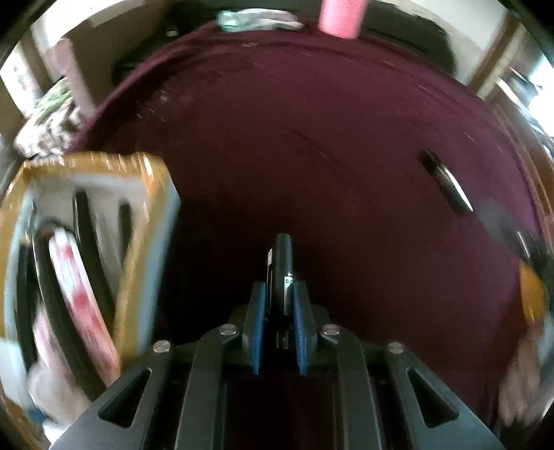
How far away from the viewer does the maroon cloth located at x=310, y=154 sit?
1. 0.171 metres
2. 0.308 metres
1

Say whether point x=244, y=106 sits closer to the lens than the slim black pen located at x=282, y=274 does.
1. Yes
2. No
2

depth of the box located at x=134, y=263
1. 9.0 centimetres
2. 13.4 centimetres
1

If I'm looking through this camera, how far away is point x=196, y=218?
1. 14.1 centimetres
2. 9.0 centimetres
1

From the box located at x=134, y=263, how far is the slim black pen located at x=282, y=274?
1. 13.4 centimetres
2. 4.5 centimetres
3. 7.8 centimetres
3

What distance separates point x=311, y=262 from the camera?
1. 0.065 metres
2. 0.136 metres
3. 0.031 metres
2

